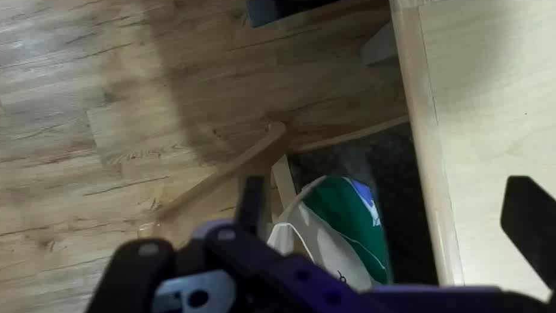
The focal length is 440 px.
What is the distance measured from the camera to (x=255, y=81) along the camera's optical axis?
130.4 cm

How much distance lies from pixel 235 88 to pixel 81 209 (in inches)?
25.47

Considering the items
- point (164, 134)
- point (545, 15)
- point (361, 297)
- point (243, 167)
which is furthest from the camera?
point (164, 134)

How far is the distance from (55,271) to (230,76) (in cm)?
87.6

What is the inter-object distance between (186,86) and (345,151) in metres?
0.698

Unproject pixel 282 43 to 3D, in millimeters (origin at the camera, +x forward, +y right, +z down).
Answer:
(1268, 13, -326)

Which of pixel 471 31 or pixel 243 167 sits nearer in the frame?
pixel 471 31

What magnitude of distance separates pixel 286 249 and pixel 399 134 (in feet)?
1.203

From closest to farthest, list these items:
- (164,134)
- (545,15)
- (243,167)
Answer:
1. (545,15)
2. (243,167)
3. (164,134)

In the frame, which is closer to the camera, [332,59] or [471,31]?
[471,31]

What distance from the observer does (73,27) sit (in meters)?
1.333

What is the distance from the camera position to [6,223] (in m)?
1.486

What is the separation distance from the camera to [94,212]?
57.66 inches

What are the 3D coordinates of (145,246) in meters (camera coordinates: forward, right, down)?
(0.108, -0.032, 0.022)

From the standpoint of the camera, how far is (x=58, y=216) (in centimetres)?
146.8

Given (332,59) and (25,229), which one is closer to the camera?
(332,59)

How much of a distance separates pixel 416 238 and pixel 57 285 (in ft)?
4.143

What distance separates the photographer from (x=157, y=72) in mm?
1339

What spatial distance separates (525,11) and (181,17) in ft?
3.403

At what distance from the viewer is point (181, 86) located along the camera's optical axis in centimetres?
134.1

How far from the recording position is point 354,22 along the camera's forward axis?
1.225m

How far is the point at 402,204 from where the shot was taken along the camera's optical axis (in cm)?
76.0

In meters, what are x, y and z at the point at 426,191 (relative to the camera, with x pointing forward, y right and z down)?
(0.485, 0.167, 0.040)
